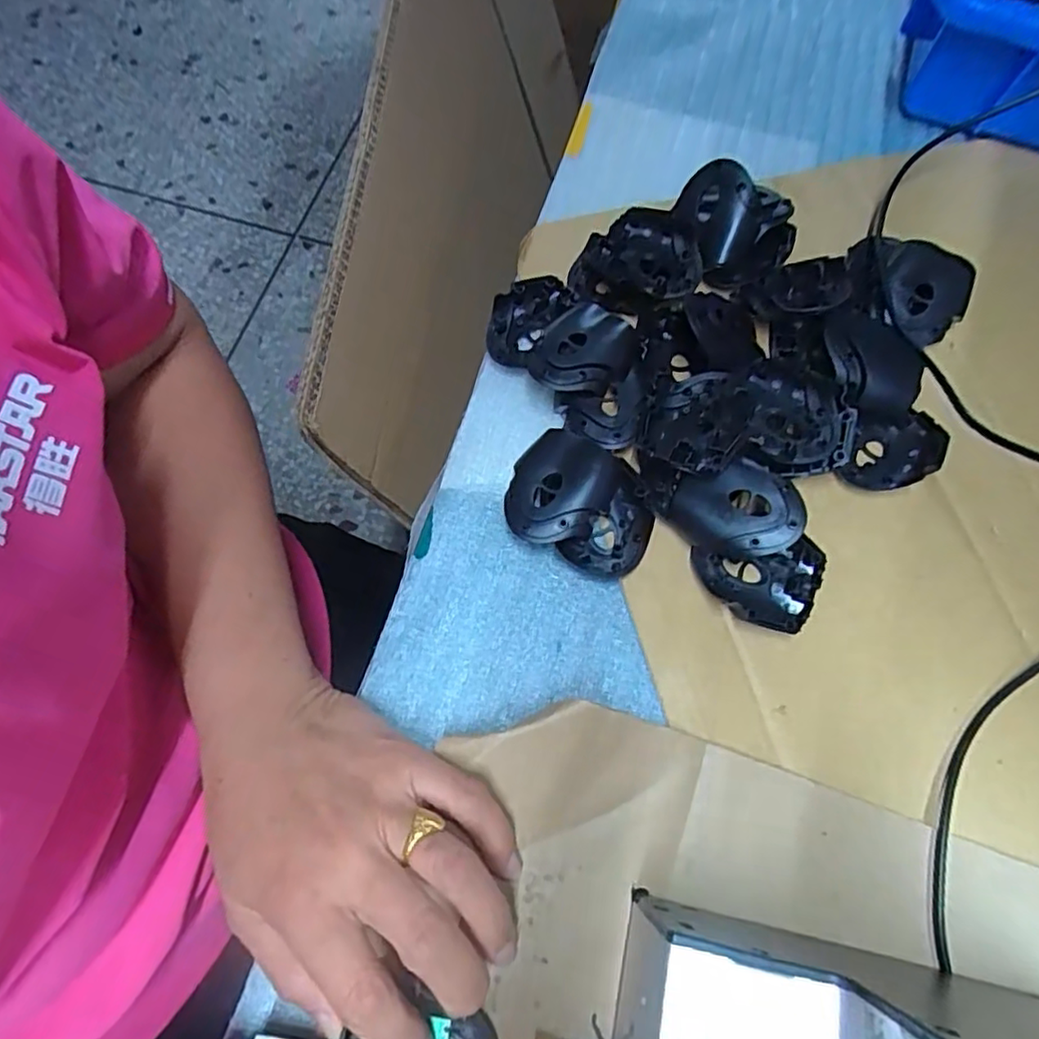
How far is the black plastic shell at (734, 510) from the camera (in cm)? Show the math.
Edge pixels: (655, 509), (806, 509)
Real size ≈ 7.3 cm
Size in the image = 806 − 655 = 151 px
Focal length ≈ 640 px
Depth = focal length × real size ÷ size in the image = 640 × 7.3 ÷ 151 = 30.9 cm
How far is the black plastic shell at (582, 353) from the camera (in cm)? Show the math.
Edge pixels: (532, 349), (636, 348)
Real size ≈ 5.5 cm
Size in the image = √((636 − 532)² + (349 − 348)²) = 104 px
Depth = focal length × real size ÷ size in the image = 640 × 5.5 ÷ 104 = 33.8 cm
